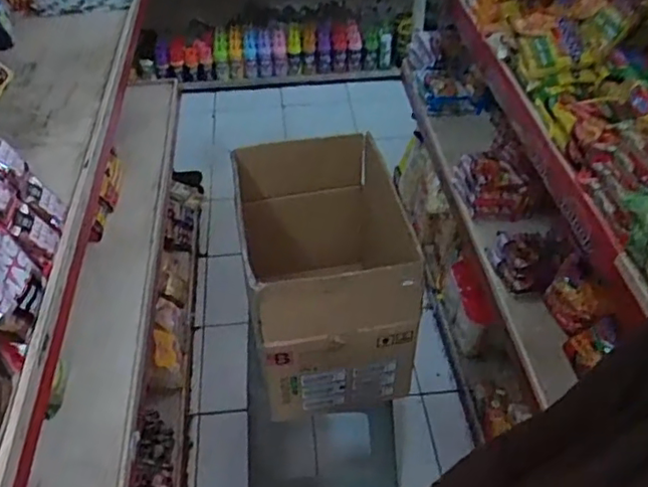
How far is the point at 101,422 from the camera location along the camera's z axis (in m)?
1.135

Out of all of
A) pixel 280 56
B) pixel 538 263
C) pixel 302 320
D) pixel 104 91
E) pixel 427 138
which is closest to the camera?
pixel 302 320

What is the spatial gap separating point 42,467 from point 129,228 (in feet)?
2.092

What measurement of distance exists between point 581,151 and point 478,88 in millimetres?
909

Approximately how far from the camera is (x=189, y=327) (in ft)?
5.606

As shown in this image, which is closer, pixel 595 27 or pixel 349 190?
pixel 595 27

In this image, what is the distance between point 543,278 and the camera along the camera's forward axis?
1.296m

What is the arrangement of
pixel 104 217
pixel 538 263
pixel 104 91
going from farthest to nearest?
1. pixel 104 217
2. pixel 538 263
3. pixel 104 91

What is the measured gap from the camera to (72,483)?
1026 millimetres

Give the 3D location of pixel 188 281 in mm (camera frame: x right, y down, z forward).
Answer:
(-421, 117, 1923)

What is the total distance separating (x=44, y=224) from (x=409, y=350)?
600 mm

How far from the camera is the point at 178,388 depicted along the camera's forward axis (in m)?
1.625

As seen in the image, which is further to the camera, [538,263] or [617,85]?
[538,263]

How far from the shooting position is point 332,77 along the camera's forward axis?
2778 mm

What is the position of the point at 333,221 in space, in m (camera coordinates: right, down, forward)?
(0.019, -0.045, 1.306)

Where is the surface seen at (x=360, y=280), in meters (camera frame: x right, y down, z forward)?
(0.053, 0.054, 0.921)

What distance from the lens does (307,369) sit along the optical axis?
40.17 inches

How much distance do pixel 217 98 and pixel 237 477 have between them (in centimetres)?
173.3

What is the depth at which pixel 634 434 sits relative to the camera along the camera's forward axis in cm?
27.7

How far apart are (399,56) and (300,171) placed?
1.787 m

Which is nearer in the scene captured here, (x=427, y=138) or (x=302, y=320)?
(x=302, y=320)

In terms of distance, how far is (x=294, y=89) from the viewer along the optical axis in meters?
2.748

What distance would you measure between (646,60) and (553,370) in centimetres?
57.2
